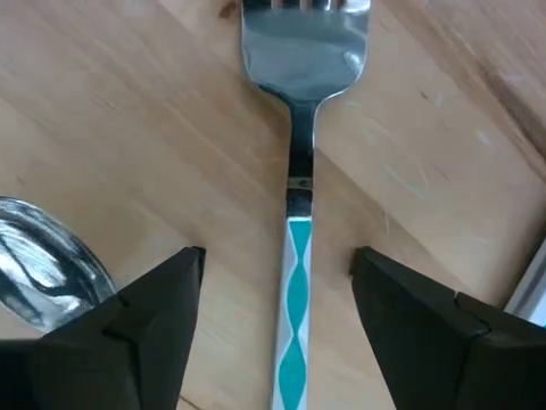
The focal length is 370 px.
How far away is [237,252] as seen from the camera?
0.348 feet

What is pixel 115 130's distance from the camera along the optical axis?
0.091 m

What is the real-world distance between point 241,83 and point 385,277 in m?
0.057

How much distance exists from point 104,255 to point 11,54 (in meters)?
0.056

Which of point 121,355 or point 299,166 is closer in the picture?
point 121,355

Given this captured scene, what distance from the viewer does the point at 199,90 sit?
89 millimetres

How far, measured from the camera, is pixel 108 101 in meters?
0.089

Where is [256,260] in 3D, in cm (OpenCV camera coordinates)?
(-0.5, 1.6, 10.7)

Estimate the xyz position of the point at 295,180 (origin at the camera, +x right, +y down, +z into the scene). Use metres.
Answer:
(0.006, -0.006, 0.096)

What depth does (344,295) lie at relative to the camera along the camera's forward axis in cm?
11.3

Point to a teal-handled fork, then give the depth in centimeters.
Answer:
(298,228), 10.1 centimeters

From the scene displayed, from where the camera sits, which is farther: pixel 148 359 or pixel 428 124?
pixel 428 124

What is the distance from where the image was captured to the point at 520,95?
0.092 meters

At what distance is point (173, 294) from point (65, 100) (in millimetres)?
55

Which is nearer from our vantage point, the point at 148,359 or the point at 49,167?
the point at 148,359

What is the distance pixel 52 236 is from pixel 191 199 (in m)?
0.042

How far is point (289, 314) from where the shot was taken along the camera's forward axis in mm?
111

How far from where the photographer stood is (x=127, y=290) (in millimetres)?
75

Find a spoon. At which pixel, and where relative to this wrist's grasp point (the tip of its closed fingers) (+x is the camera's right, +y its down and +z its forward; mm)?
(31,256), offset (-75, -3, -5)
